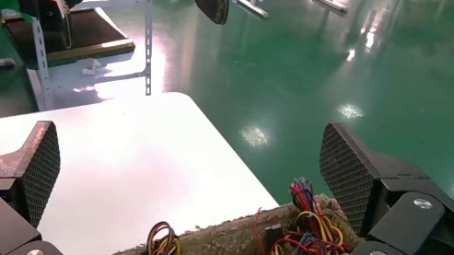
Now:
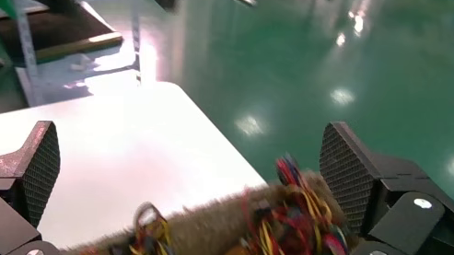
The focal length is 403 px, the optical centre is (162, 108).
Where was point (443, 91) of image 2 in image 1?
[453, 112]
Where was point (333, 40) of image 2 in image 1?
[344, 55]
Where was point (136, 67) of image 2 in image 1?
[147, 74]
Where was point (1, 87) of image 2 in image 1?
[11, 88]
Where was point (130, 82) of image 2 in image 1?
[139, 89]
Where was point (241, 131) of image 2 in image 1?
[248, 142]
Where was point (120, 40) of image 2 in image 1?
[132, 46]
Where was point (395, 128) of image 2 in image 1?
[403, 147]
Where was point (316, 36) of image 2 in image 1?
[326, 50]
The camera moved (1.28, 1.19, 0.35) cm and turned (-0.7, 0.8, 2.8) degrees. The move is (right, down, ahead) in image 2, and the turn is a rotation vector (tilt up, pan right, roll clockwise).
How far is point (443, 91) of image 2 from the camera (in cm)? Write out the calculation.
Match in image 1: (453, 112)
Lens distortion: small
With the camera's turn undone = (453, 112) rotated by (0.7, -0.8, -2.8) degrees = (444, 93)
Shift in y = 93 − 91 = 2 px, too small to triangulate
Depth by eye ≈ 229.7 cm
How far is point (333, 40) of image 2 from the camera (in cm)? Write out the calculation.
Match in image 1: (344, 55)
Lens distortion: small
With the camera's turn undone = (344, 55) rotated by (0.7, -0.8, -2.8) degrees = (335, 42)
Shift in x = 335 − 333 = 2 px, too small to triangulate
Depth by eye ≈ 282.8 cm
